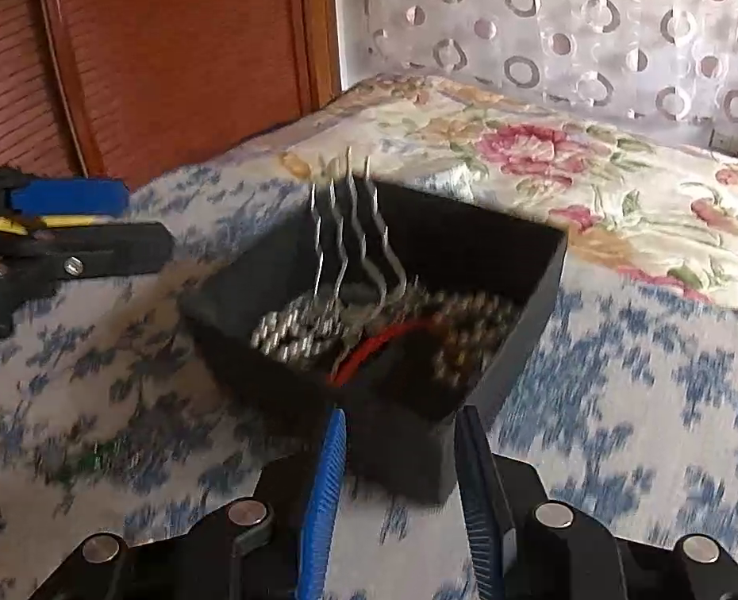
the depth at the spot at (115, 20)?
Options: 49.2 centimetres | 75.2 centimetres | 115.0 centimetres
-> 75.2 centimetres
Give me the depth of the spot at (209, 325).
Options: 18.5 centimetres | 8.5 centimetres
-> 18.5 centimetres
Depth estimate for the spot at (421, 219), please.
Options: 25.2 centimetres | 13.2 centimetres
-> 25.2 centimetres
For the spot at (276, 71) and the spot at (697, 221), which is farther from the camera?
Options: the spot at (276, 71) | the spot at (697, 221)
-> the spot at (276, 71)
From the camera's point of view, which is nearer: the spot at (710, 125) or the spot at (511, 143)?
Options: the spot at (511, 143) | the spot at (710, 125)
-> the spot at (511, 143)
what's the real distance the spot at (697, 221) to the spot at (115, 20)
Options: 74.3 centimetres | 201.4 centimetres | 331.4 centimetres | 122.3 centimetres
-> 122.3 centimetres
